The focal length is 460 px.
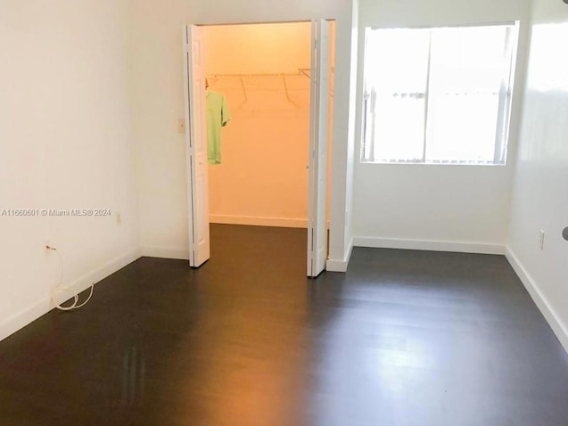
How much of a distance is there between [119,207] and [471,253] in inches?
140

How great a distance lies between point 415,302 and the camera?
3.48 metres

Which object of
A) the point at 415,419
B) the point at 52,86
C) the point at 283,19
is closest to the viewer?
the point at 415,419

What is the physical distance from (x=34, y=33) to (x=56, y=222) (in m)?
1.28

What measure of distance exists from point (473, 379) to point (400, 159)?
2.88m

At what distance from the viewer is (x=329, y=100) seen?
13.6 feet

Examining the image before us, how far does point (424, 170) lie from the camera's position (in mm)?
4823

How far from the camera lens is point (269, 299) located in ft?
11.6

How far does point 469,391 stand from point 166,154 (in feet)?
10.5

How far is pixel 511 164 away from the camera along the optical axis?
15.1 ft

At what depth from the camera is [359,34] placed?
15.1 ft

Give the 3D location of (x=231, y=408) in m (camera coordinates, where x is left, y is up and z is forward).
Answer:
(0.25, -0.93, 2.18)

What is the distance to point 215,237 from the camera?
5454mm

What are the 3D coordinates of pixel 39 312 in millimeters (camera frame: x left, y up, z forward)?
(1681, -684, 3148)

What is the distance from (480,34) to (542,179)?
70.5 inches

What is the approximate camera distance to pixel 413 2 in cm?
454

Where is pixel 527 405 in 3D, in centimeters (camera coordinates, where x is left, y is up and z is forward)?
(-118, -93, 222)

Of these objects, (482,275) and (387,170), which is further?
(387,170)

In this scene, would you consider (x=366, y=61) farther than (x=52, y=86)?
Yes

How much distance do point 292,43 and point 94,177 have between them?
311cm

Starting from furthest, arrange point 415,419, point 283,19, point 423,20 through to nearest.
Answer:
1. point 423,20
2. point 283,19
3. point 415,419

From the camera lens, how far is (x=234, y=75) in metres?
5.84

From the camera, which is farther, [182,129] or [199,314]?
[182,129]
